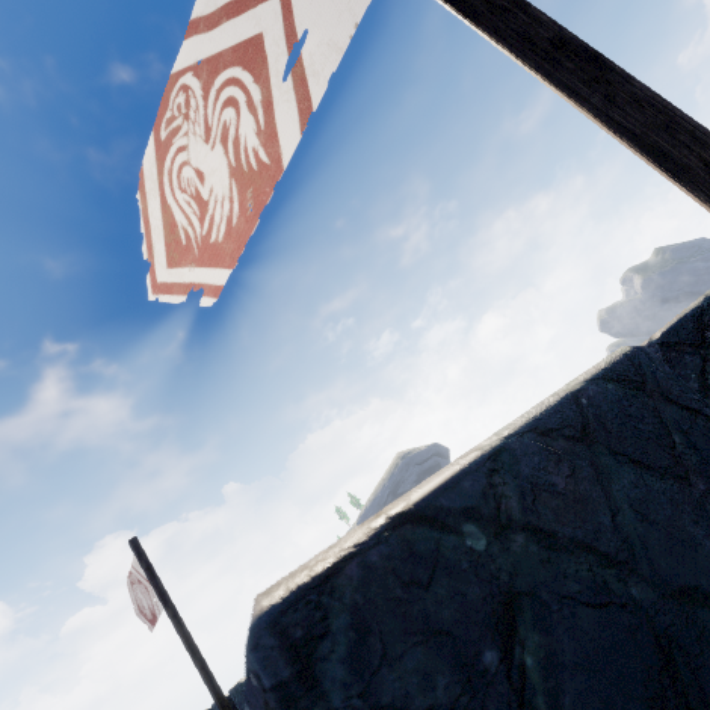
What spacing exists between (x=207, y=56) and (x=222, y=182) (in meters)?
0.82

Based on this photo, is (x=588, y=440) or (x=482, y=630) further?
(x=588, y=440)

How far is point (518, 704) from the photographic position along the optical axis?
0.58 metres

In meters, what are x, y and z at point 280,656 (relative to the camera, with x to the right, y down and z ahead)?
(-0.09, 0.35, 0.53)

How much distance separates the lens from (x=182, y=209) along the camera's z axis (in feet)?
12.6

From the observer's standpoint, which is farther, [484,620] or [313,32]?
[313,32]

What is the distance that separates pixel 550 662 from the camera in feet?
2.08

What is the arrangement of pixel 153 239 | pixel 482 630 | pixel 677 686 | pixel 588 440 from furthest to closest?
pixel 153 239, pixel 588 440, pixel 677 686, pixel 482 630

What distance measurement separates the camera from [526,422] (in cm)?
100

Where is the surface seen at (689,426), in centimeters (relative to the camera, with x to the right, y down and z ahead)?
(82, 18, 119)

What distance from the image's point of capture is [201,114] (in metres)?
3.59

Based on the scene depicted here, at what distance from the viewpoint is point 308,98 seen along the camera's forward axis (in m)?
3.00

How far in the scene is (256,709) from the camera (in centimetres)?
58

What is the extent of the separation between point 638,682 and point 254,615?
0.56 m

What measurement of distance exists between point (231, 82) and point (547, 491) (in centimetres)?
345

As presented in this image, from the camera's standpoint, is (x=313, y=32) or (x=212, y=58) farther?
(x=212, y=58)

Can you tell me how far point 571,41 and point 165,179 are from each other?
3029 millimetres

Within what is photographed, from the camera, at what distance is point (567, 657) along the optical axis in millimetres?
647

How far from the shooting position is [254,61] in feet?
10.6

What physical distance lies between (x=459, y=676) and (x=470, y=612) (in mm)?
84

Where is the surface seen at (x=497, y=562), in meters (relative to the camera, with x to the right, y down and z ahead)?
(0.22, 0.32, 0.71)

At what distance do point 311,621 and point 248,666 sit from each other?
3.8 inches

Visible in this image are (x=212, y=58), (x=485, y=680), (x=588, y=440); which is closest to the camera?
(x=485, y=680)
